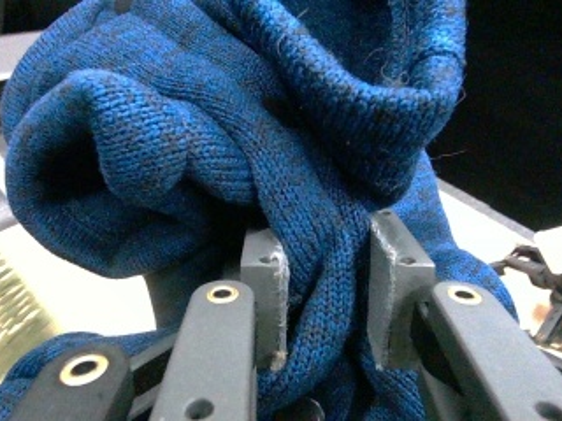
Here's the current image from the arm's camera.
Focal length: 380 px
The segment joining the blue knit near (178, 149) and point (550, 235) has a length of 454 millimetres.
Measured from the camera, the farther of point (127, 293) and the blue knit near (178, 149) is point (127, 293).
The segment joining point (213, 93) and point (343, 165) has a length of 34 millimetres.
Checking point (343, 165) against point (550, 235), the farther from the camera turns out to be point (550, 235).
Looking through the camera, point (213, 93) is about 84 millimetres away.
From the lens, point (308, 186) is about 87 millimetres away.
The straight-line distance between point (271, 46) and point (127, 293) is 378 millimetres.
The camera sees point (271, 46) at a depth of 84 millimetres.
